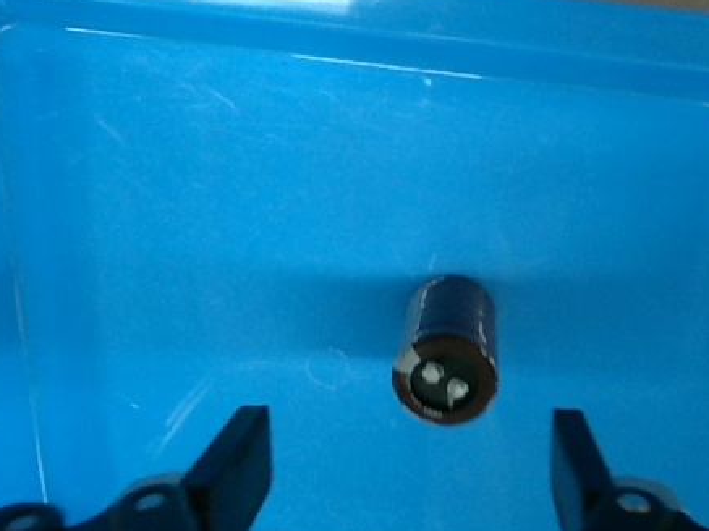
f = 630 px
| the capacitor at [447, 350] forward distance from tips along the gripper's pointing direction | 0.9cm |
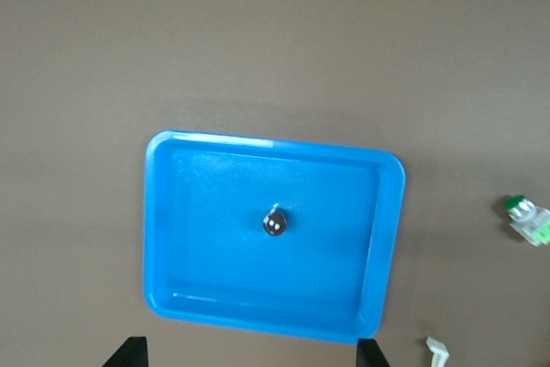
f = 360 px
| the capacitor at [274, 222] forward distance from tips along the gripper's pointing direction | 28.7cm |
